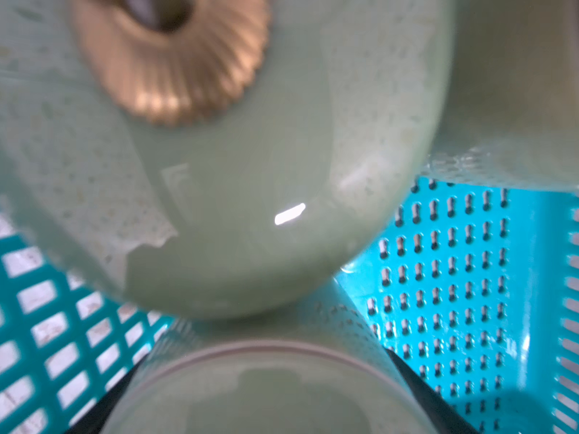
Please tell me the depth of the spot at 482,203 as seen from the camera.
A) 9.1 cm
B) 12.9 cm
B
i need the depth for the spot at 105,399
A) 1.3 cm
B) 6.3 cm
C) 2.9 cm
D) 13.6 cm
B
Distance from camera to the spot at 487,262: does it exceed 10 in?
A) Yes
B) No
B
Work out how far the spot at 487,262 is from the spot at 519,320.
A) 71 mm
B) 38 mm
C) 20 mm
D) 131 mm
B
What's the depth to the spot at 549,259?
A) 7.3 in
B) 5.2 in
B
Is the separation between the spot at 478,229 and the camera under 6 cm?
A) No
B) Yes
A
